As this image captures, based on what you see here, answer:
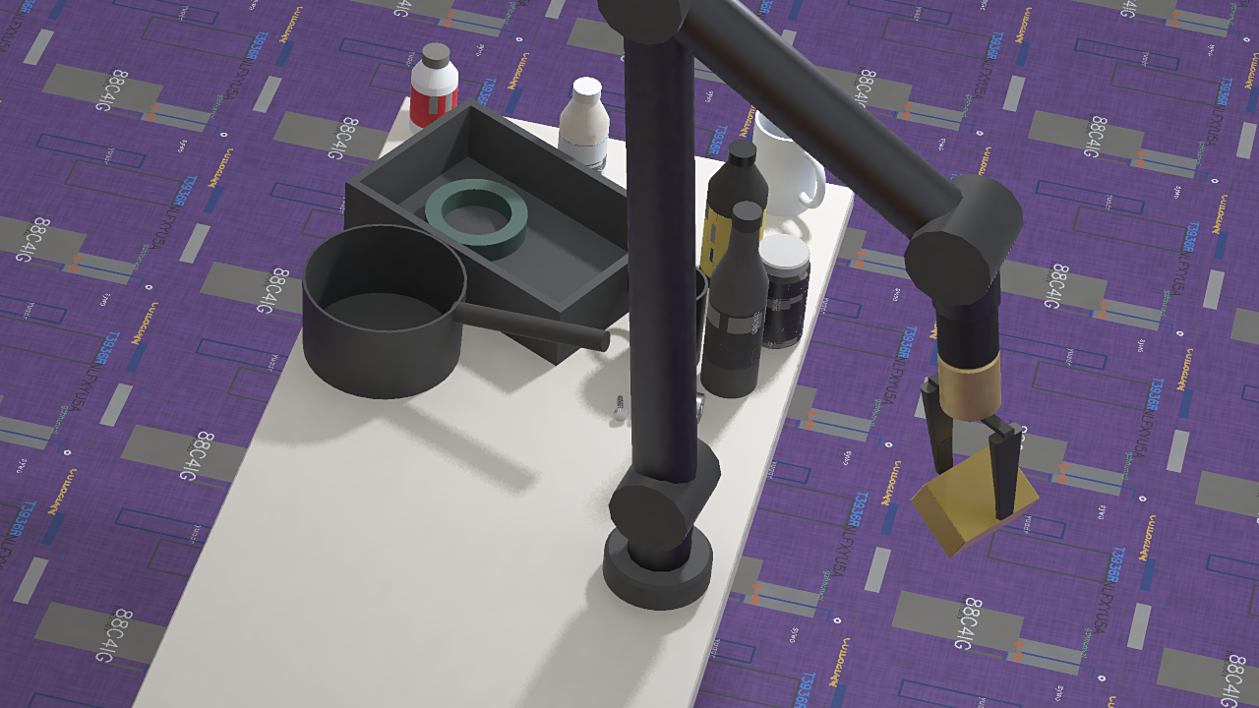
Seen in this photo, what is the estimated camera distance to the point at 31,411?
219.70 inches

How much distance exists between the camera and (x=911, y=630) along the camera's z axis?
5404mm

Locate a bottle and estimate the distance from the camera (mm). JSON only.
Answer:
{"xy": [736, 310], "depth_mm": 4660}

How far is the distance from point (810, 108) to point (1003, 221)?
7.97 inches

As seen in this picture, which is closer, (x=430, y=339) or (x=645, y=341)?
(x=645, y=341)

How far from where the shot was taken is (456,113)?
4941 mm

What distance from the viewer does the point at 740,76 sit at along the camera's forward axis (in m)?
4.06

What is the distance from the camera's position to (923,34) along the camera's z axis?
6.26 metres

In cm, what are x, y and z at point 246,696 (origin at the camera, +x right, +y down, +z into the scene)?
(-36.8, 32.9, 438.1)

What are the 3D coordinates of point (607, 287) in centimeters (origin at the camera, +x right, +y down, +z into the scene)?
(-2.3, -6.9, 476.7)

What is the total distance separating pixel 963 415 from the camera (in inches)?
165.47

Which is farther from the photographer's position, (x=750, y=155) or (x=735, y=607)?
(x=735, y=607)

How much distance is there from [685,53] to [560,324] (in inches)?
23.64

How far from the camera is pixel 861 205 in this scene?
598.0 cm

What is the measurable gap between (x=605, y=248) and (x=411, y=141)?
0.780 ft

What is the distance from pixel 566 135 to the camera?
192.58 inches

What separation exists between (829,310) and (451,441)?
1243mm
